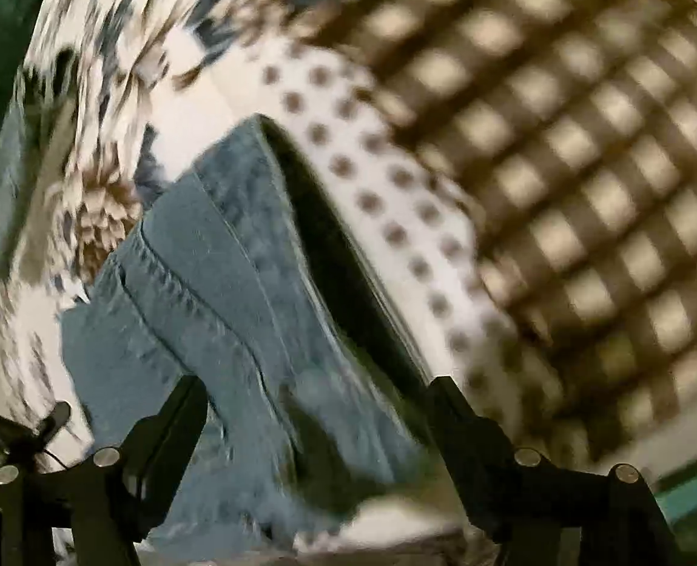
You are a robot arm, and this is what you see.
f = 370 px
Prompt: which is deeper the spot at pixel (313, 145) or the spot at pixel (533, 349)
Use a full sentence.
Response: Of the pair the spot at pixel (313, 145) and the spot at pixel (533, 349), the one farther out is the spot at pixel (313, 145).

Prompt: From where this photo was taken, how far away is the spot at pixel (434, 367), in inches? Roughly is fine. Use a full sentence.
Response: In camera coordinates, the spot at pixel (434, 367) has a depth of 6 inches.

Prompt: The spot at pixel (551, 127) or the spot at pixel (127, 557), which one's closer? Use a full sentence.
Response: Measured from the camera, the closer of the spot at pixel (127, 557) and the spot at pixel (551, 127) is the spot at pixel (127, 557).

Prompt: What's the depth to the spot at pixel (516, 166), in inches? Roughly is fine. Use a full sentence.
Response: Seen from the camera, the spot at pixel (516, 166) lies at a depth of 5 inches.

